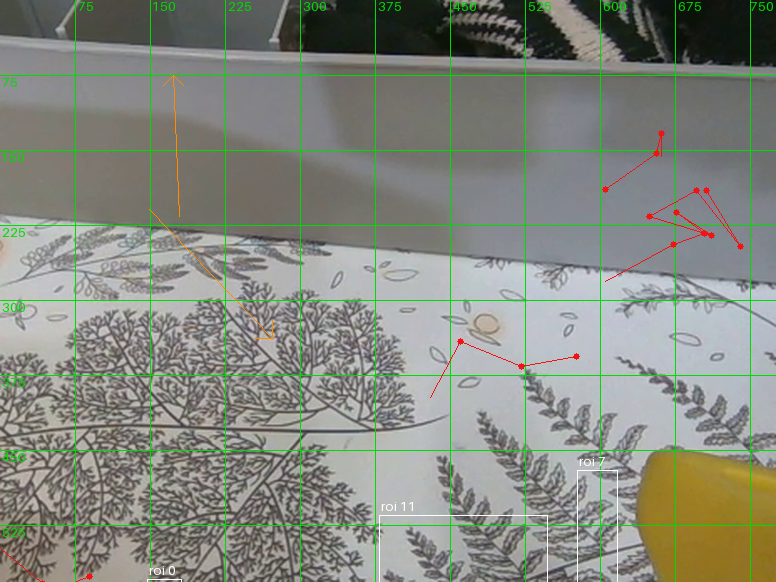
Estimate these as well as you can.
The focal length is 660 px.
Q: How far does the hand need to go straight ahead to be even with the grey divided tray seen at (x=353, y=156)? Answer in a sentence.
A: Measured along the approach axis, the fingertips are short of the grey divided tray seen at (x=353, y=156) by 11.2cm.
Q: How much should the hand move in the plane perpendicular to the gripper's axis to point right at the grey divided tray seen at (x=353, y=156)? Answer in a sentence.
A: In the plane perpendicular to the gripper's axis, the tool must move to align with the grey divided tray seen at (x=353, y=156) by 1.3cm to the right and 1.3cm up.
